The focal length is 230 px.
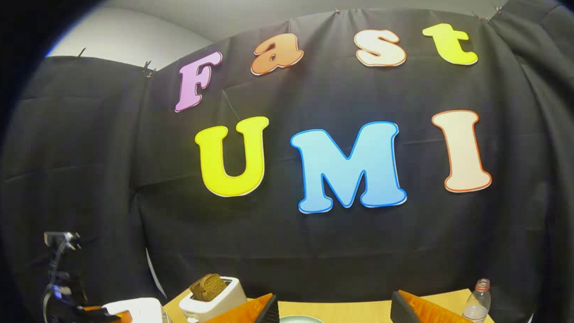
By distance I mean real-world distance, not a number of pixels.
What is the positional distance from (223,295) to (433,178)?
74.4 cm

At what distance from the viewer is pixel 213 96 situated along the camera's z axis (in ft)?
3.02

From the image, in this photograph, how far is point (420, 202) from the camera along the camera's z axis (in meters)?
0.61

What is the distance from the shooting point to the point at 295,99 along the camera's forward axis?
2.657ft

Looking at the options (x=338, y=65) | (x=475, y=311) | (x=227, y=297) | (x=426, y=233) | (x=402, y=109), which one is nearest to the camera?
(x=475, y=311)

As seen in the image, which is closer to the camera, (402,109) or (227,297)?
(227,297)

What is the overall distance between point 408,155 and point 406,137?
0.07 meters

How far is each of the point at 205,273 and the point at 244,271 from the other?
0.21 m

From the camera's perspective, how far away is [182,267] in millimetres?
859

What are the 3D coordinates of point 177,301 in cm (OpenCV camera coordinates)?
(-50.4, 60.8, 69.1)

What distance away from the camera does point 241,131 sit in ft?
2.80

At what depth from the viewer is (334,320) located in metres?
0.50

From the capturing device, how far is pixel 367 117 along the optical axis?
71.4cm

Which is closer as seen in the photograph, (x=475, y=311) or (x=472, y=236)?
(x=475, y=311)

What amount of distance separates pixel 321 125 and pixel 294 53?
40.3 centimetres

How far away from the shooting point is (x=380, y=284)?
0.59m

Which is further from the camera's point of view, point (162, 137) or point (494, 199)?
point (162, 137)

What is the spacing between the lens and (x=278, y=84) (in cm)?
84.5

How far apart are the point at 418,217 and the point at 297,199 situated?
403 mm

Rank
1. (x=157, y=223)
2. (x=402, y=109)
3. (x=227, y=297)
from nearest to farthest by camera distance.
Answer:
(x=227, y=297)
(x=402, y=109)
(x=157, y=223)

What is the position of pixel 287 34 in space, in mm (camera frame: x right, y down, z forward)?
(-37, -669, 889)

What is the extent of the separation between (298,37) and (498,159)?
38.00 inches

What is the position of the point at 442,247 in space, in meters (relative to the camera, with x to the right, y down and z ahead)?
(0.494, 0.300, 0.548)
